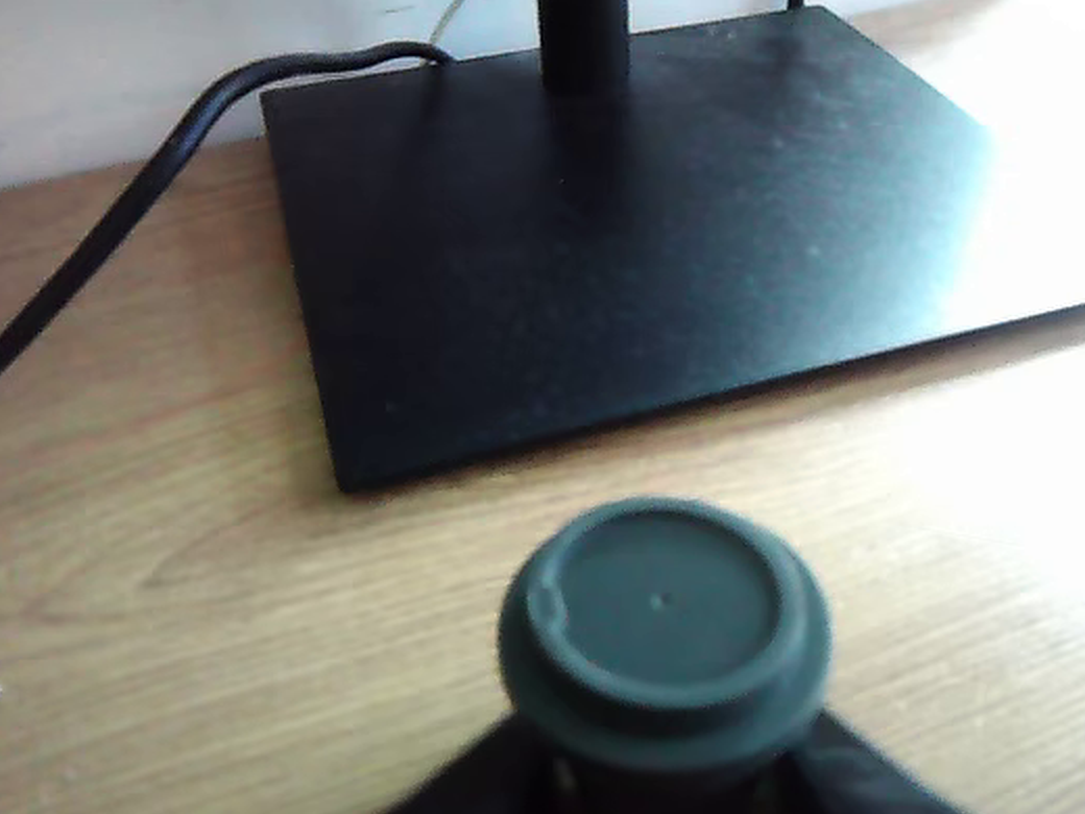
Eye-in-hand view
### The dark grey coffee capsule at (664, 629) less wide than 1.4 cm?
no

### What's the depth to the dark grey coffee capsule at (664, 629) in centimeters? No need to be exact.
It's about 9 cm away.

